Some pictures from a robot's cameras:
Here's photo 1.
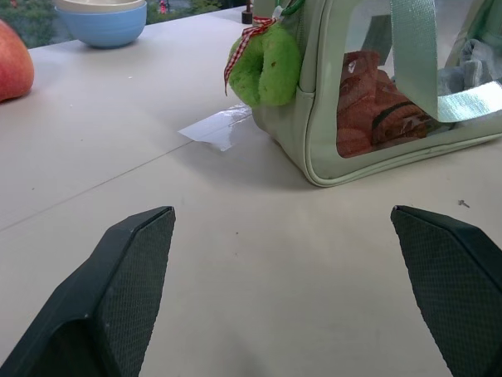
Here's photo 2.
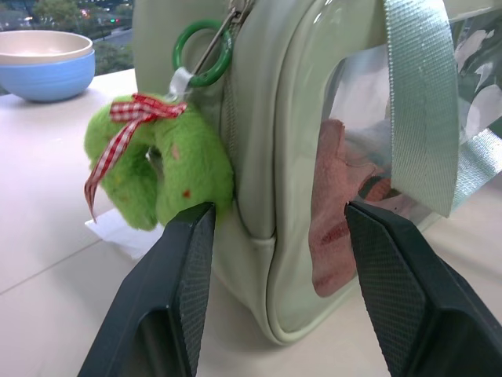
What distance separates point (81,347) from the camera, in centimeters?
14 centimeters.

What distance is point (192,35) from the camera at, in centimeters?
11 centimeters.

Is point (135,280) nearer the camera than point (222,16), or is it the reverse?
Point (135,280).

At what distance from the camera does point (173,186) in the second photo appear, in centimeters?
10 centimeters.

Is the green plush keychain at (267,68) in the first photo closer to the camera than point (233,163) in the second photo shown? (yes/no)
No.

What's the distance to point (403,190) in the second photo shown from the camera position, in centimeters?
12 centimeters.

